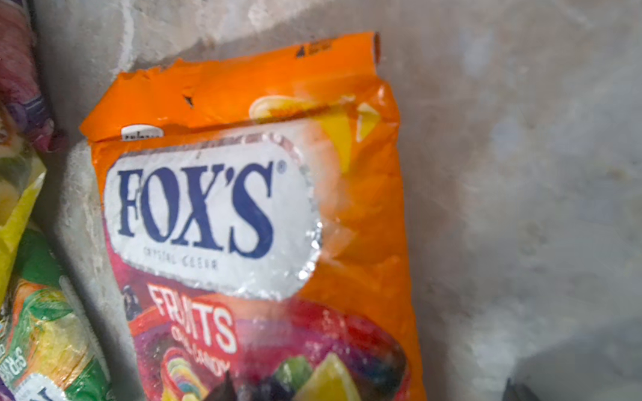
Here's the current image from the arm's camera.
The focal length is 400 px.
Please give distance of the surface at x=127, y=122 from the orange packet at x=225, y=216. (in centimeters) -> I get 6.5 cm.
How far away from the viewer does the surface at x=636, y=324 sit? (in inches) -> Depth: 2.9 in.
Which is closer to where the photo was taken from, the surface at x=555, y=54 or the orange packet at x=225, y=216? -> It looks like the surface at x=555, y=54 is nearer.
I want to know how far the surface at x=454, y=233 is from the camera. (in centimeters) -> The camera is 9.2 cm from the surface at x=454, y=233.
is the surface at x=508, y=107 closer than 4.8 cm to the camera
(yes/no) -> No.
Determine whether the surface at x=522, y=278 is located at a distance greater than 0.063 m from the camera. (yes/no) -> Yes.
